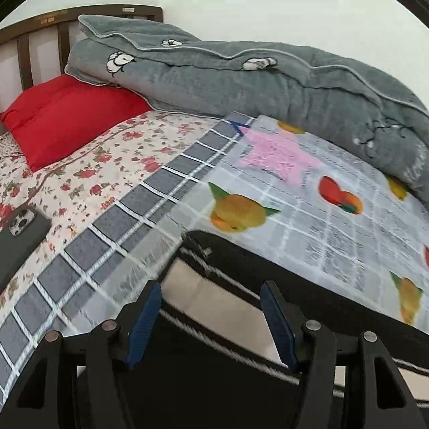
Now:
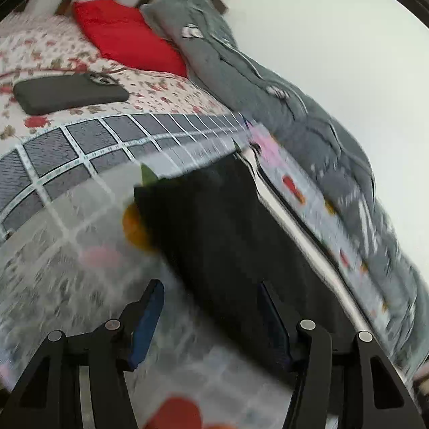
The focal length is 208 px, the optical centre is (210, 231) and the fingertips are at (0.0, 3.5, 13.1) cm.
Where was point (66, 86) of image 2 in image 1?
out of view
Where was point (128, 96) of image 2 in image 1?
[50, 224]
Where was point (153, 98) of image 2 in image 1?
[76, 203]
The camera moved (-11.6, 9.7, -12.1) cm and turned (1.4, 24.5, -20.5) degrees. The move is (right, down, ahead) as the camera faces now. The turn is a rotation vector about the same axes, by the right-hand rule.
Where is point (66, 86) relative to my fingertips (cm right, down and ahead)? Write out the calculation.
Same point in image 1: out of view, so can't triangulate
Estimated depth ≈ 13.6 cm
Right of the camera ≈ -15.2 cm
Down from the camera ≈ -15.1 cm
Offset = (right, down, depth) − fingertips = (-15.2, -15.1, 13.6) − (0.0, 3.5, 13.1) = (-15.2, -18.6, 0.5) cm
Between the fingers? no
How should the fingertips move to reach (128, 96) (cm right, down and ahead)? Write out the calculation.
Same point in image 1: (50, 224)
Lens distortion: too large to triangulate
Estimated depth ≈ 20.6 cm
Right of the camera ≈ -10.5 cm
Down from the camera ≈ -17.0 cm
Offset = (right, down, depth) − fingertips = (-10.5, -17.0, 20.6) − (0.0, 3.5, 13.1) = (-10.5, -20.5, 7.5) cm
Between the fingers? no
